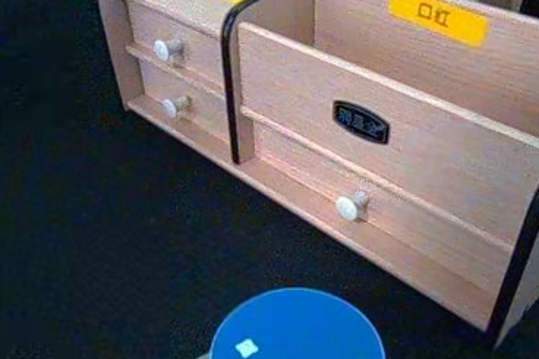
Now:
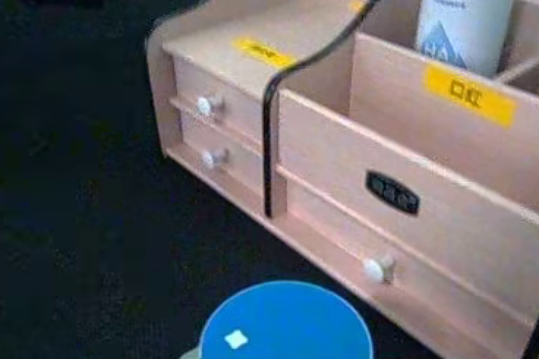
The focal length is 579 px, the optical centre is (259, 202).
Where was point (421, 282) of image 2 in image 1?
[396, 215]
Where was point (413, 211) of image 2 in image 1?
[385, 140]
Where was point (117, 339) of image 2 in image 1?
[83, 295]
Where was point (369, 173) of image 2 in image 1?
[337, 104]
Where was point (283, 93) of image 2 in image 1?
[242, 26]
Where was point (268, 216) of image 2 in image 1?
[236, 162]
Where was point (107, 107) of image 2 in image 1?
[64, 64]
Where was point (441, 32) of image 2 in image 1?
out of view
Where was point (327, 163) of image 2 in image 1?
[292, 98]
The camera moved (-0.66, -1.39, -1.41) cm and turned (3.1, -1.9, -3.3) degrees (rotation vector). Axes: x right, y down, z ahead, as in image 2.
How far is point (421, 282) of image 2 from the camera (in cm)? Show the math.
Match in image 1: (396, 215)
Lens distortion: small
With the camera's turn undone = (396, 215) rotated by (-3.1, 1.9, 3.3) degrees = (415, 255)
Disparity in y = 255 - 282 = -27 px
Pixels from centre = 255 - 202 = 53 px
Depth = (focal length · move down - pixels from centre · move ahead) / disparity = (579 · (-1.39) - 53 · (-1.41)) / (-27) = (-804.81 - (-74.73)) / (-27) = -730.08 / (-27) = 27.0 cm
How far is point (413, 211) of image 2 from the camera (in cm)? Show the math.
Match in image 1: (385, 140)
Lens distortion: small
With the camera's turn undone = (385, 140) rotated by (-3.1, 1.9, 3.3) degrees = (407, 179)
Disparity in y = 179 - 211 = -32 px
Pixels from centre = 179 - 202 = -23 px
Depth = (focal length · move down - pixels from centre · move ahead) / disparity = (579 · (-1.39) - (-23) · (-1.41)) / (-32) = (-804.81 - 32.43) / (-32) = -837.24 / (-32) = 26.2 cm
